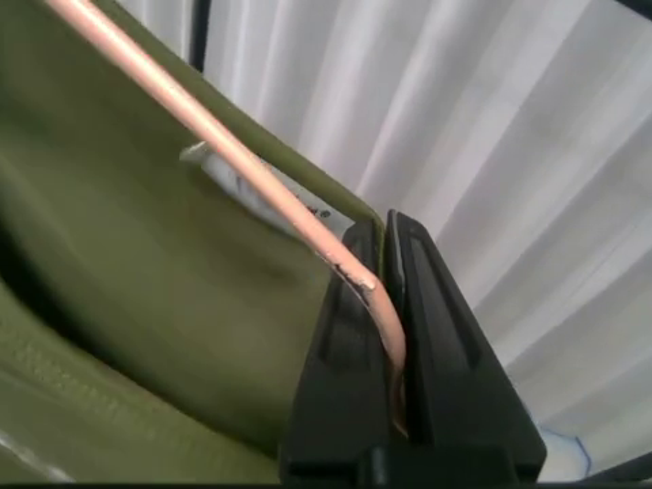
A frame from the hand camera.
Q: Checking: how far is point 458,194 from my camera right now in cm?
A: Approx. 109.4 cm
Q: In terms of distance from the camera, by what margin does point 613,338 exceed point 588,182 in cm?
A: Approx. 14.3 cm
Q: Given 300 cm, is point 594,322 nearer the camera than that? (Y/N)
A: Y
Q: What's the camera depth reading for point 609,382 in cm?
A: Approx. 107.6 cm
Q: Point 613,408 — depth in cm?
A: Approx. 111.9 cm
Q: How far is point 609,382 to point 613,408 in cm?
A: Approx. 10.2 cm
